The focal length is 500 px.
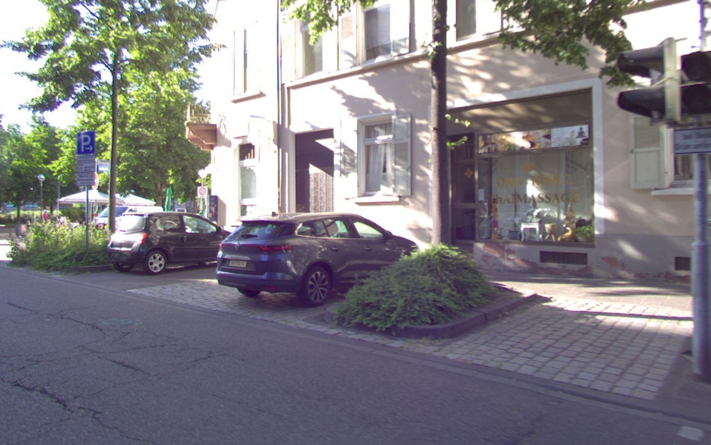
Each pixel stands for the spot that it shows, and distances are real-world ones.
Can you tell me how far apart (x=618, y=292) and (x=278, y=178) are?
10784 millimetres

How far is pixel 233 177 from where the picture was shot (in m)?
18.4

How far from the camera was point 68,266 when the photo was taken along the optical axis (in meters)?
12.4

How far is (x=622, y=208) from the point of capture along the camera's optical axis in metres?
10.7

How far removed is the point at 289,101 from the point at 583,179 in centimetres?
932

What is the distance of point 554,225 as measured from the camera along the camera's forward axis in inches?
486

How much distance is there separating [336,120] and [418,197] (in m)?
3.76

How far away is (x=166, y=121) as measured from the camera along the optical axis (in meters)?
35.8

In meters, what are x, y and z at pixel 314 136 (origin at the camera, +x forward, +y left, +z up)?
(16.09, 1.34, 2.71)

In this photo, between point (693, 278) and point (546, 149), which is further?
point (546, 149)

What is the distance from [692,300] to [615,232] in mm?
2218

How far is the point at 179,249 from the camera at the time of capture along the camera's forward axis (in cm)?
1207

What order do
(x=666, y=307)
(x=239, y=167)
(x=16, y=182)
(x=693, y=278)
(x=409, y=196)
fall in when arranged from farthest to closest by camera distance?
(x=16, y=182) → (x=239, y=167) → (x=409, y=196) → (x=693, y=278) → (x=666, y=307)

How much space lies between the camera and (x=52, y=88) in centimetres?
1404

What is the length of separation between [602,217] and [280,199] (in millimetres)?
9680

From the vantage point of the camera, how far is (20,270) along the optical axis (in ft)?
44.5

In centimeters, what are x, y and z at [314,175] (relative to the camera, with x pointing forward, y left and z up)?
(1620, 133, 149)

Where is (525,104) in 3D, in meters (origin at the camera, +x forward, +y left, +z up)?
(11.89, -3.99, 2.70)

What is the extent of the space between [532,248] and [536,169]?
2014mm

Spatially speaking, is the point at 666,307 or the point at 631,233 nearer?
the point at 666,307

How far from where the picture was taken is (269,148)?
17138 mm

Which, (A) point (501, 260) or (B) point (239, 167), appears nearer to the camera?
(A) point (501, 260)

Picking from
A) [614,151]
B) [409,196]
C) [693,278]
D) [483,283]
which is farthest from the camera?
[409,196]
